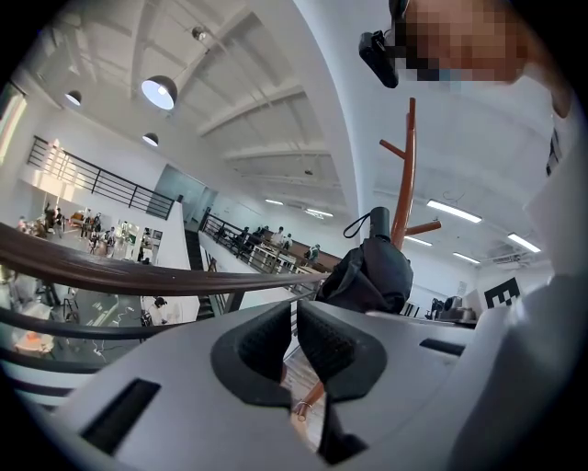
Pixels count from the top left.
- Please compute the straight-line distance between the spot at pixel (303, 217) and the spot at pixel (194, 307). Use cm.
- 574.1 centimetres
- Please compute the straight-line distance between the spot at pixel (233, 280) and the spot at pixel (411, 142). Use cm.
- 83.9 centimetres
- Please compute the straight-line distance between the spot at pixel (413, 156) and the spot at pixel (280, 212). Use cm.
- 686.7 centimetres
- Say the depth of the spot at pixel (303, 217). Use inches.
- 272.2 inches
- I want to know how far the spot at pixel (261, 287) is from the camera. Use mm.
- 714 millimetres
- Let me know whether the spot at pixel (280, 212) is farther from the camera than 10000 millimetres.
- nope
